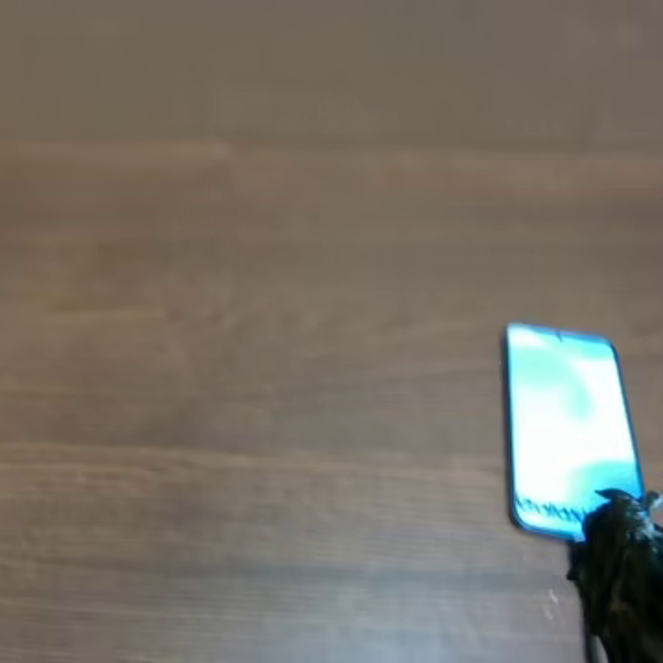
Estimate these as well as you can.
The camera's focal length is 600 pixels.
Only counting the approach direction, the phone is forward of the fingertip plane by 24.1 centimeters.
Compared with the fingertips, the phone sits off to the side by 19.8 centimeters right.
